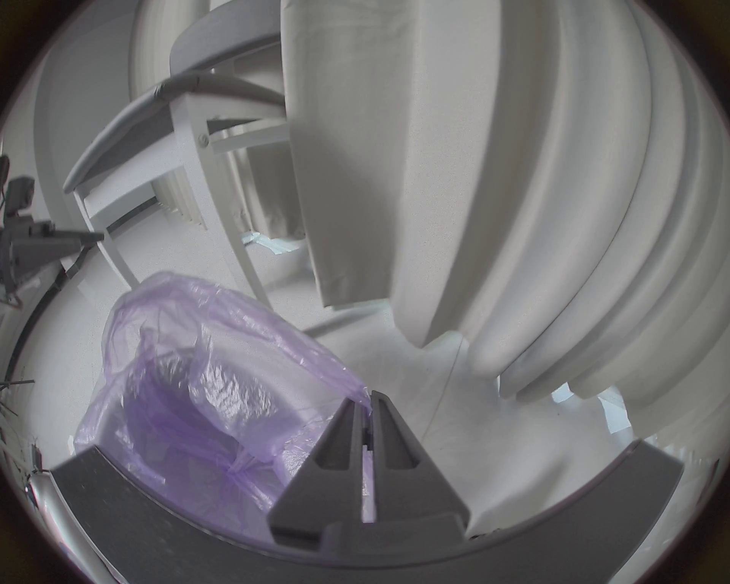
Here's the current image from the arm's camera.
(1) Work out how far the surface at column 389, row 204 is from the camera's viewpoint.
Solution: Estimated at 29.4 cm.
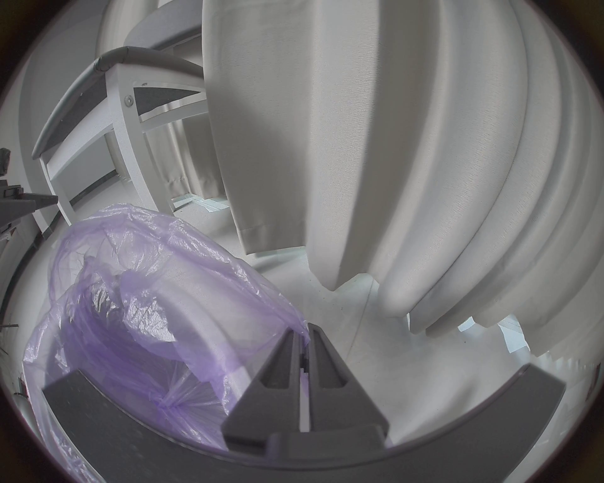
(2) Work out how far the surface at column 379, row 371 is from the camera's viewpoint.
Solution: Estimated at 22.6 cm.
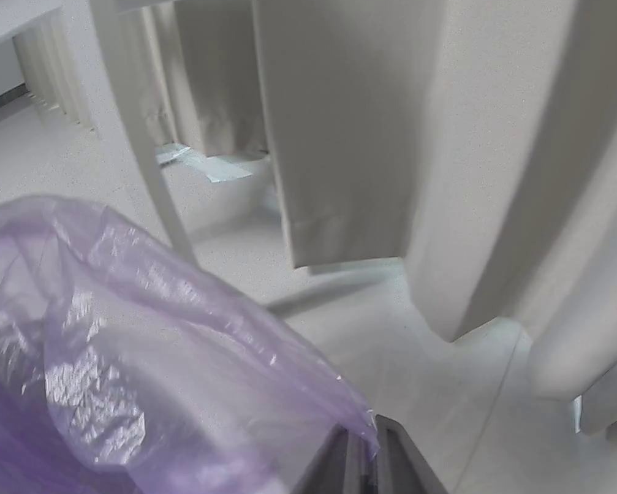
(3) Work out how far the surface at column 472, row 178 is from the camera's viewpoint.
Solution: Estimated at 21.2 cm.
